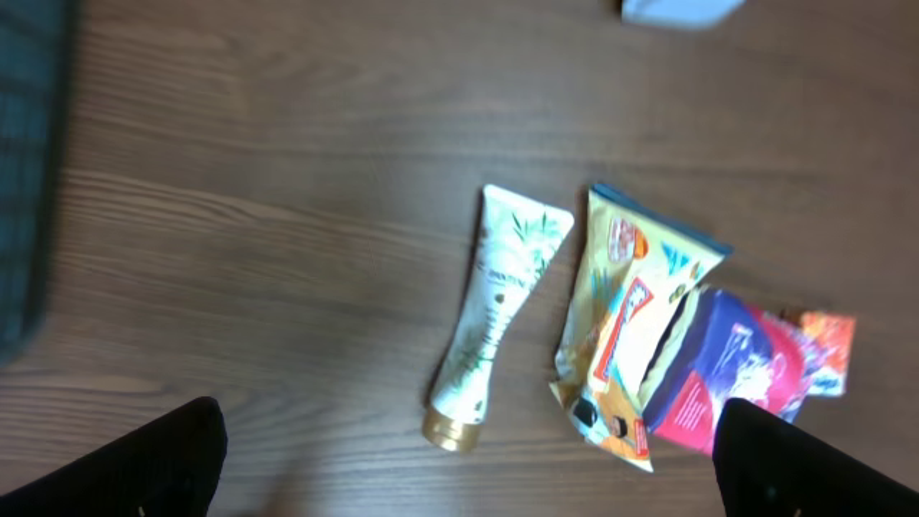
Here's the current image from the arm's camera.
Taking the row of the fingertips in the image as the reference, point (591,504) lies below it.
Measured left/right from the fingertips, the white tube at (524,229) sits 5 centimeters right.
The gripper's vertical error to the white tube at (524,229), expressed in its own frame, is 7 centimeters down.
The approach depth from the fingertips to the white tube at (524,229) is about 28 centimeters.
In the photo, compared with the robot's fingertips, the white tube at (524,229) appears higher.
